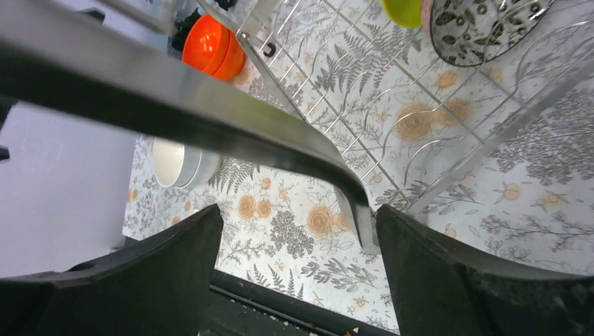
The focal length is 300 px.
Input: Which way must you shift to be aligned with the leaf-patterned bowl at (x=477, y=27): left or right? Answer in a sentence.
Output: Compared with the jaws, the leaf-patterned bowl at (x=477, y=27) is off to the right.
Input: Are my finger tips less than 30 inches off from the white bowl at (x=184, y=164)? True or false?
Output: True.
Input: How far in the gripper's pointing direction does the leaf-patterned bowl at (x=477, y=27) lie beyond the fingertips? Answer in a sentence.
Output: The approach depth from the fingertips to the leaf-patterned bowl at (x=477, y=27) is about 7.6 inches.
